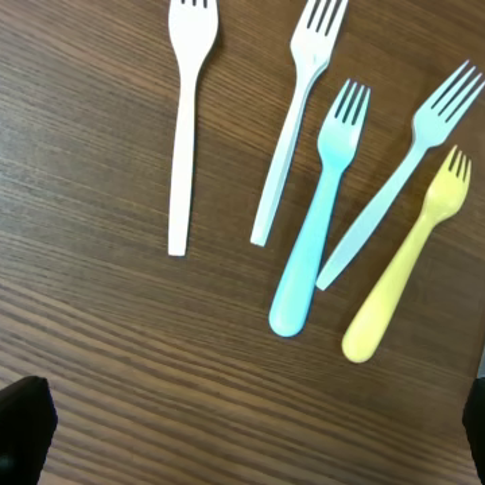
> If the white fork at pixel [191, 49] were spun around to face directly toward the white handle at pixel [279, 169], which side of the picture would it be facing, right or left? Answer in JSON.
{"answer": "right"}
> From the camera's view, to catch the white fork at pixel [191, 49] before it topples sideways into the white handle at pixel [279, 169], put the support on its right or left side? Answer in JSON.
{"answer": "right"}
> Discarding the one that sits lower in the picture, which of the white handle at pixel [279, 169] or the white fork at pixel [191, 49] is kept? Answer in JSON.
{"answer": "the white fork"}
